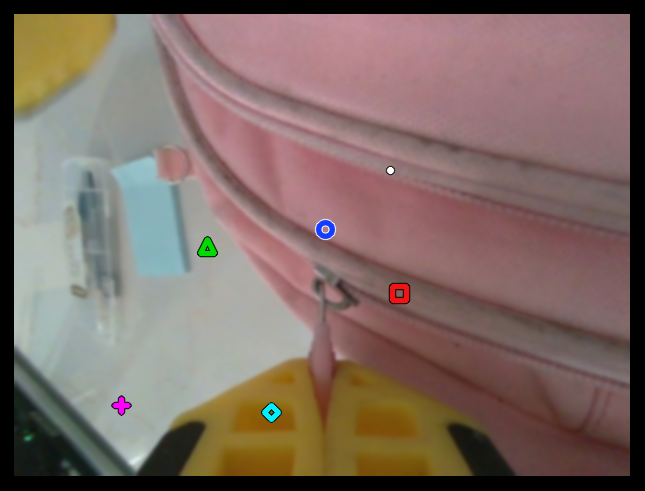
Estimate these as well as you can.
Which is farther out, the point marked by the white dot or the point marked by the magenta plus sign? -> The point marked by the magenta plus sign is further away.
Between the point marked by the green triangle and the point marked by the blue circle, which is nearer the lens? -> The point marked by the blue circle is the nearer one.
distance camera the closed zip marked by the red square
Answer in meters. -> About 0.090m.
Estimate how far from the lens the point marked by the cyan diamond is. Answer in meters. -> 0.071m, roughly.
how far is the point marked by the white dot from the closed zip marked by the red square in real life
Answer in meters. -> I'd say 0.030m.
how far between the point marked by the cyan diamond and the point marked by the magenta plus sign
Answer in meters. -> Close to 0.295m.
